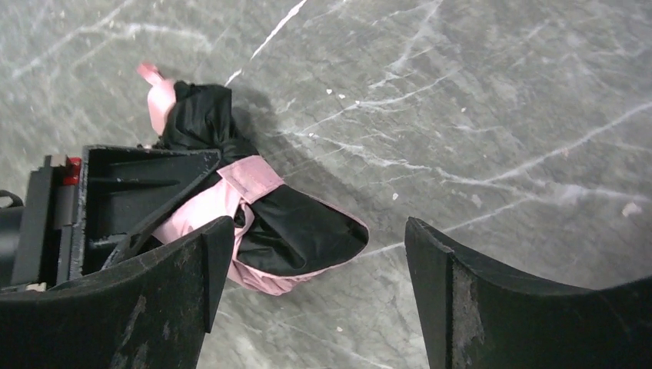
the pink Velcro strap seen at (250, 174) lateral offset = 4.6 cm left
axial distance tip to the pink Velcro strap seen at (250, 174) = 5.7 cm
